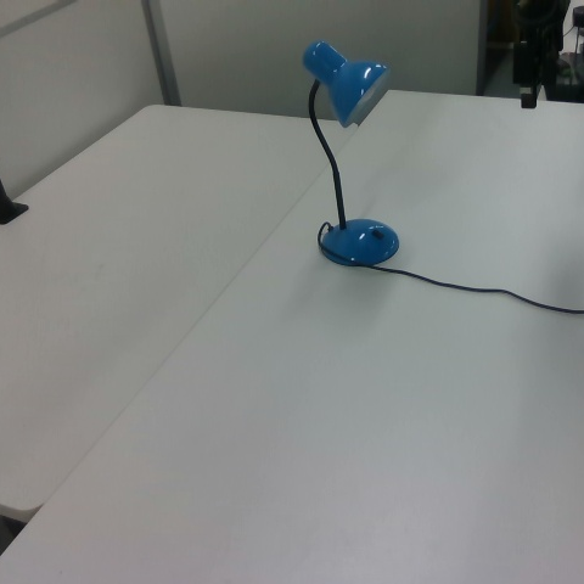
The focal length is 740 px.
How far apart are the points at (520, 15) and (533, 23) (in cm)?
2.3
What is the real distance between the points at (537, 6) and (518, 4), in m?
0.03
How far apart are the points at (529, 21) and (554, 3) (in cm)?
3.9
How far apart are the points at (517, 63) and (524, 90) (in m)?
0.05
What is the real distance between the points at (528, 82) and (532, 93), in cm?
3.6
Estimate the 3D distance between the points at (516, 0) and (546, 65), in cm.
14.1
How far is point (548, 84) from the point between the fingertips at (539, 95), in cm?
4.3
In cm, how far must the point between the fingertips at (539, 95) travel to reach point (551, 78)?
4.4
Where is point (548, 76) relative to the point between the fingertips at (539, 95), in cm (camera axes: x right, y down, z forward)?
1.9, -3.6, 2.1
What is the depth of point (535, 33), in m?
1.04
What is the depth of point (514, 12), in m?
1.05
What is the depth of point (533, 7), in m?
1.02
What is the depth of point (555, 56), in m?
1.12
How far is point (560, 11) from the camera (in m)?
1.03
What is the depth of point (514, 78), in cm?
105.6
